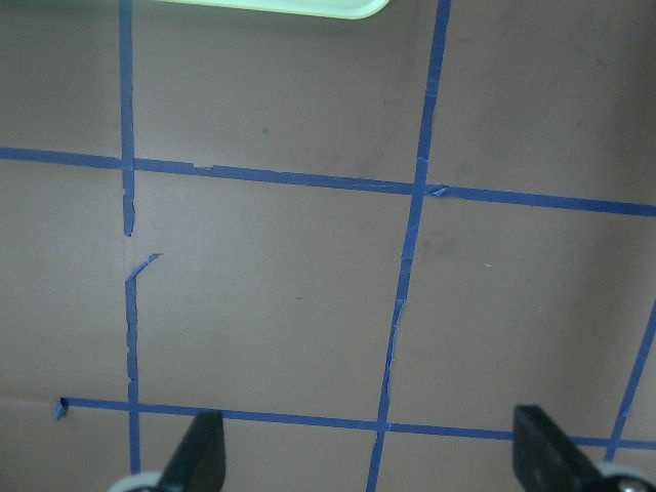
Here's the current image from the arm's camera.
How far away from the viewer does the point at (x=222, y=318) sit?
43.9 cm
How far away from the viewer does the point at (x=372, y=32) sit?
36.7 cm
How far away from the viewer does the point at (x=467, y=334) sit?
44.6 cm
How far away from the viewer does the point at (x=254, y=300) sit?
43.4 cm
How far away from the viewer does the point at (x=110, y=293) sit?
43.2 cm
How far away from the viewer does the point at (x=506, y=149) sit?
39.4 cm
